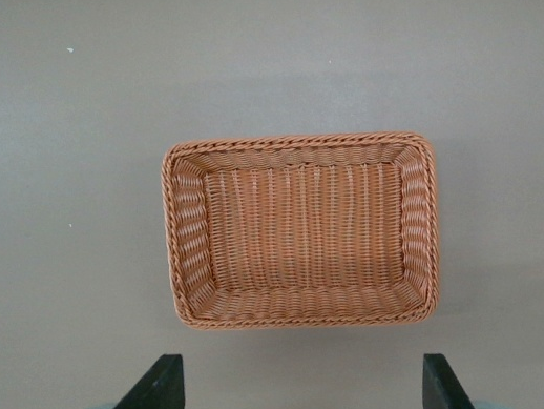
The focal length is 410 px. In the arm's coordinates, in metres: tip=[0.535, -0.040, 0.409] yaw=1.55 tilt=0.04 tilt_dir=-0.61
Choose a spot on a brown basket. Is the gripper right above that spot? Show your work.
Brown basket: pixel (186, 315)
Spot straight below the gripper: (329, 218)
Error right in the image ≈ -0.188 m
Error up in the image ≈ -0.116 m
Image right, in the arm's axes = (cos(yaw), sin(yaw)) = (cos(1.55), sin(1.55)) = (0.021, 1.000)
Image up, in the arm's axes = (-sin(yaw), cos(yaw)) = (-1.000, 0.021)
Move = error right * image right + error up * image up = -0.188 * (0.021, 1.000) + (-0.116) * (-1.000, 0.021) = (0.112, -0.190) m
Goal = tip + move = (0.535, -0.040) + (0.112, -0.190) = (0.647, -0.230) m
Distance to move = sqrt(0.112^2 + (-0.190)^2) = 0.221 m
Lined up (within 0.02 m)? 0.221 >= 0.02, so no
